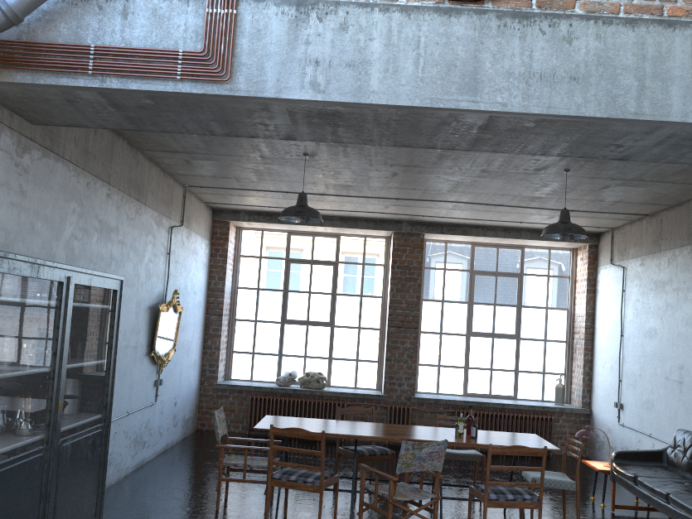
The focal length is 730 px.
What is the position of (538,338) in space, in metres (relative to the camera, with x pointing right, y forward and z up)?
(3.57, 13.62, -1.46)

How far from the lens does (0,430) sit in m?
4.44

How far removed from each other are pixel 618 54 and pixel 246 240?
9.88 metres

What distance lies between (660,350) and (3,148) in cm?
844

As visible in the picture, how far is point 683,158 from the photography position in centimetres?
558

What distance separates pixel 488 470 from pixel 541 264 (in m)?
7.58

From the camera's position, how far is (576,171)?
8.32m

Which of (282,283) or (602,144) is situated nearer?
(602,144)

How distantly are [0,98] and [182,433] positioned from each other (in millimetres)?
7676

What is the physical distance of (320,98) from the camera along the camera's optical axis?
4737mm

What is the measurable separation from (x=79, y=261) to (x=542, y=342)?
917 cm

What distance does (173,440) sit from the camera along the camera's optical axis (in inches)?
440

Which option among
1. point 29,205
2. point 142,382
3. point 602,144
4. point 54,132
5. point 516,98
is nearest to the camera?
point 516,98

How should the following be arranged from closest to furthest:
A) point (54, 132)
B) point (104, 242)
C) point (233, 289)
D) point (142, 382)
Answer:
point (54, 132), point (104, 242), point (142, 382), point (233, 289)

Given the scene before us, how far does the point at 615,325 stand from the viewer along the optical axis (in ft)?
38.7

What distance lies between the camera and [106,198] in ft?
25.0

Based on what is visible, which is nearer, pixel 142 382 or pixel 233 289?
pixel 142 382

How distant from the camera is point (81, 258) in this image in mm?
7056

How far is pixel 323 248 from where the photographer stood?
1384 centimetres

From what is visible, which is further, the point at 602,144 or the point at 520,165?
the point at 520,165

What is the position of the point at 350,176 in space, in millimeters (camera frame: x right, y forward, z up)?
(64, 9432, 1061)

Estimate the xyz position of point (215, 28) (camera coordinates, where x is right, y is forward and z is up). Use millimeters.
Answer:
(-849, 4785, 1499)

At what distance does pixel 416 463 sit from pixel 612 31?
13.0 ft
